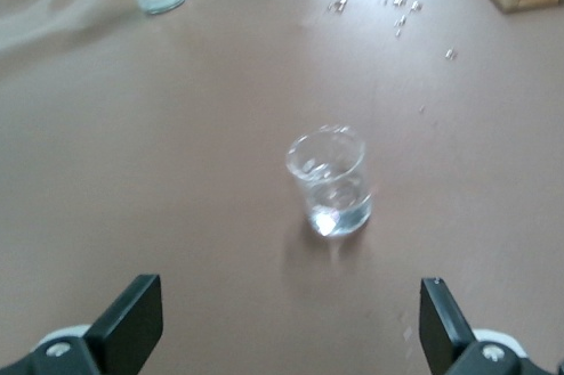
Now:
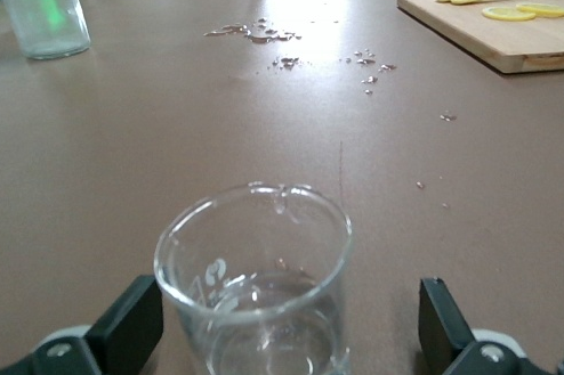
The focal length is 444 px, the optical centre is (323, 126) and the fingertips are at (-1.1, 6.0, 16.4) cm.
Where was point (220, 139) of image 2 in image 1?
[296, 82]
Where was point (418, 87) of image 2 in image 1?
[436, 28]
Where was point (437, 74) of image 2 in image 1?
[453, 13]
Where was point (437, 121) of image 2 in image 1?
[445, 61]
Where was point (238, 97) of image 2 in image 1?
[303, 44]
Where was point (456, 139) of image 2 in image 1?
[456, 80]
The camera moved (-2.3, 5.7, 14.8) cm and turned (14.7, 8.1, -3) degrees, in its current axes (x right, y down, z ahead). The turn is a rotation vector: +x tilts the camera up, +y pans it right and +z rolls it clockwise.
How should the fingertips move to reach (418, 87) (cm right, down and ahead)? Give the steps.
Same point in image 1: (436, 28)
Lens distortion: small
Corrected for the turn = (436, 28) rotated by (-14.7, -8.1, 3) degrees = (371, 149)
Disparity in y = 149 − 87 = 62 px
Pixels from centre = 149 − 126 = 23 px
Depth = (focal length × move down − pixels from centre × move ahead) ÷ disparity = (444 × 5.7 − 23 × 14.8) ÷ 62 = (2530.8 − 340.4) ÷ 62 = 2190.4 ÷ 62 = 35.3 cm
Right of the camera = (x − centre x) × depth ÷ focal length = (418 − 323) × 35.3 ÷ 444 = 7.6 cm
Down from the camera = (y − centre y) × depth ÷ focal length = (87 − 126) × 35.3 ÷ 444 = -3.1 cm
Offset = (right, down, depth) − fingertips = (7.6, -3.1, 35.3) − (-1.1, 6.0, 16.4) = (8.7, -9.1, 18.9) cm
Between the fingers? no
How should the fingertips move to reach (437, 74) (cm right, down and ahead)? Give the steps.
Same point in image 1: (453, 13)
Lens distortion: small
Corrected for the turn = (453, 13) rotated by (-14.7, -8.1, 3) degrees = (387, 136)
Disparity in y = 136 − 74 = 62 px
Pixels from centre = 136 − 126 = 10 px
Depth = (focal length × move down − pixels from centre × move ahead) ÷ disparity = (444 × 5.7 − 10 × 14.8) ÷ 62 = (2530.8 − 148) ÷ 62 = 2382.8 ÷ 62 = 38.4 cm
Right of the camera = (x − centre x) × depth ÷ focal length = (437 − 323) × 38.4 ÷ 444 = 9.9 cm
Down from the camera = (y − centre y) × depth ÷ focal length = (74 − 126) × 38.4 ÷ 444 = -4.5 cm
Offset = (right, down, depth) − fingertips = (9.9, -4.5, 38.4) − (-1.1, 6.0, 16.4) = (11.0, -10.5, 22.0) cm
Between the fingers? no
